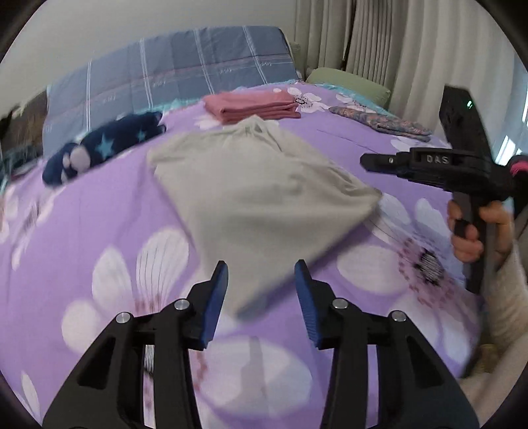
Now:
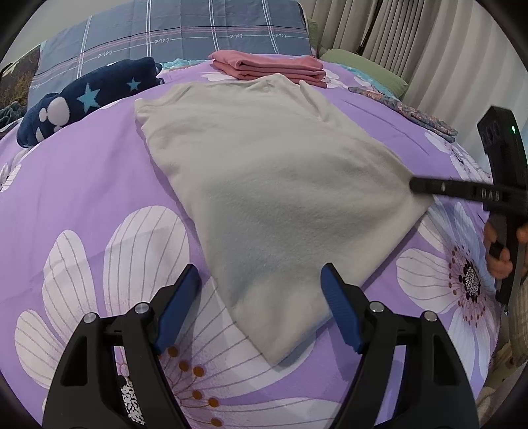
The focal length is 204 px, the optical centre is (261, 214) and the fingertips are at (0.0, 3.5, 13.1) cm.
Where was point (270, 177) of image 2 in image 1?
[248, 203]
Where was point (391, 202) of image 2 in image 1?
[341, 210]
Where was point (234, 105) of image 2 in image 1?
[220, 150]
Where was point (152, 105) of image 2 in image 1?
[159, 155]
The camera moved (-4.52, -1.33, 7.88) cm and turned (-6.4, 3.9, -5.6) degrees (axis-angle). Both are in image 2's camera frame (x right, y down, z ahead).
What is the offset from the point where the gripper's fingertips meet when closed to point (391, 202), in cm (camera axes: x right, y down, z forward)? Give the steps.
Same point in image 1: (341, 210)
Lens distortion: too large to triangulate
Depth by eye ≈ 15.7 cm
Right of the camera ≈ 11.8 cm
Down from the camera ≈ -1.1 cm
Offset = (right, down, depth) − fingertips = (11.8, -1.1, 15.7) − (0.0, 3.5, 13.1) = (11.8, -4.6, 2.6) cm
If I closed now, would that point be between the fingertips? no
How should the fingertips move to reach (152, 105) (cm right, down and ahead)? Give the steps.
Same point in image 1: (159, 155)
Lens distortion: too large to triangulate
Depth by eye ≈ 19.9 cm
Right of the camera ≈ -13.6 cm
Down from the camera ≈ -13.5 cm
Offset = (right, down, depth) − fingertips = (-13.6, -13.5, 19.9) − (0.0, 3.5, 13.1) = (-13.6, -17.0, 6.8) cm
If I closed now, would that point be between the fingertips? no
